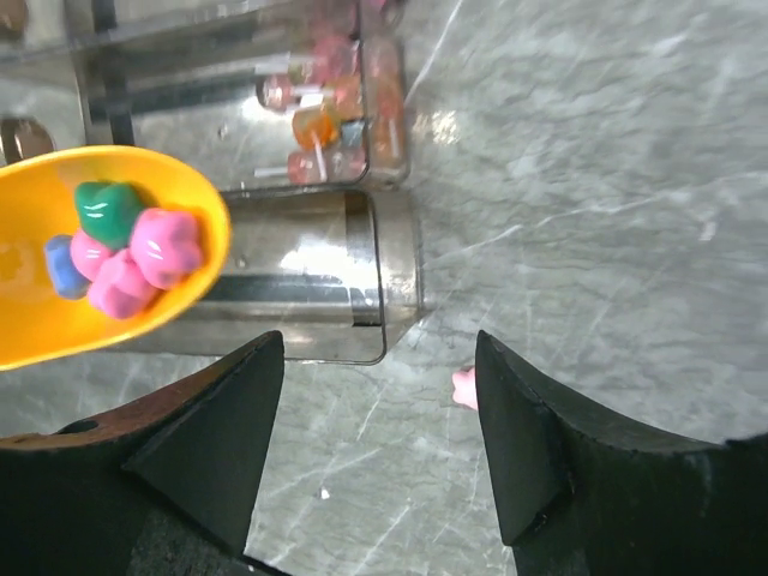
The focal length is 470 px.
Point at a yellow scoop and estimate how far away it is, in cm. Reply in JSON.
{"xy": [43, 327], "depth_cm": 16.2}
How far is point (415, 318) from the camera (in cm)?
26.4
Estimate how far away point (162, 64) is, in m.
0.285
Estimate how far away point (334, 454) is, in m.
0.296
